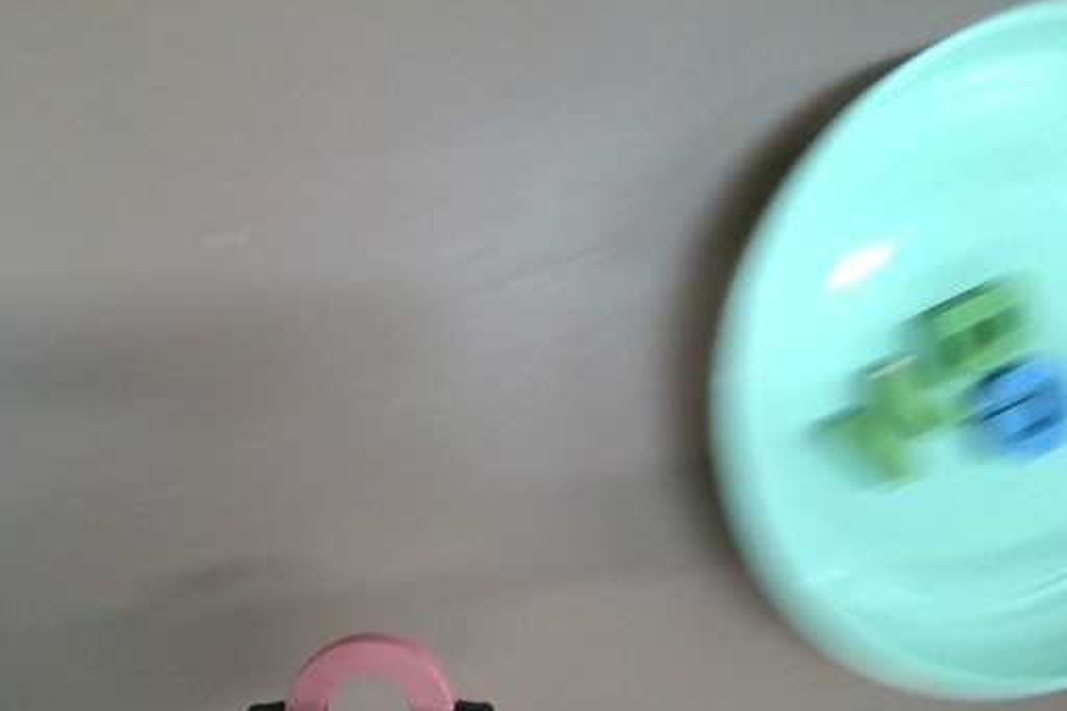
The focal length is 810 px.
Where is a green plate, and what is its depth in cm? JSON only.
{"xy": [901, 353], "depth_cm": 24.4}
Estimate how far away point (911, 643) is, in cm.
25.2
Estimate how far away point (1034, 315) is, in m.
0.245
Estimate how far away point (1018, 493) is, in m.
0.255
